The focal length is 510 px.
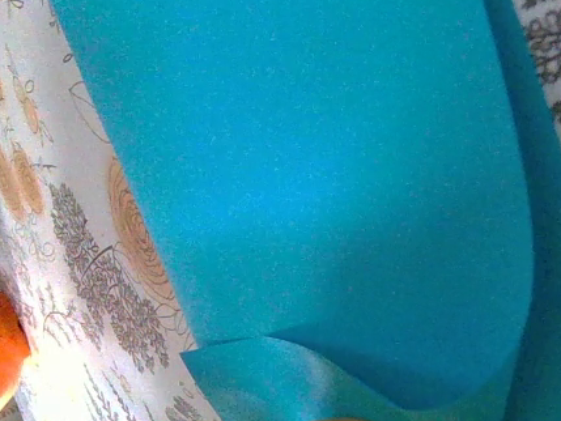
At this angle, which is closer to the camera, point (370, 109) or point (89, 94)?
point (370, 109)

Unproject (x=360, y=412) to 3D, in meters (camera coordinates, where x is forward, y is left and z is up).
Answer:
(0.084, -0.014, -0.035)

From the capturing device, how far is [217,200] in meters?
0.102

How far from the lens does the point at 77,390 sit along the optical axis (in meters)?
0.280

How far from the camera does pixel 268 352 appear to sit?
0.333 ft

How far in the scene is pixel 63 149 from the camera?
0.170 m

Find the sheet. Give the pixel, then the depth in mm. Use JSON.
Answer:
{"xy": [332, 171], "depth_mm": 74}

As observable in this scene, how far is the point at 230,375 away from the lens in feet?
0.388

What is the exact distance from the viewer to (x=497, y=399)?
0.199 ft

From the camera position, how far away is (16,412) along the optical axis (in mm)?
647

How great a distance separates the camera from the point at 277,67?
78mm

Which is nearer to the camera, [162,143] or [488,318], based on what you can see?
[488,318]

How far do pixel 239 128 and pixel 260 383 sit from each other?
0.179ft

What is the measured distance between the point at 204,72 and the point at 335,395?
0.062 m

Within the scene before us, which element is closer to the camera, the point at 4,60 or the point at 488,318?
the point at 488,318

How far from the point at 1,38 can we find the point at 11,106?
2.7cm

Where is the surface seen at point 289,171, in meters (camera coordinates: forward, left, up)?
(0.082, -0.002, 0.006)

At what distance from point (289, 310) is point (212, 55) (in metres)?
0.046
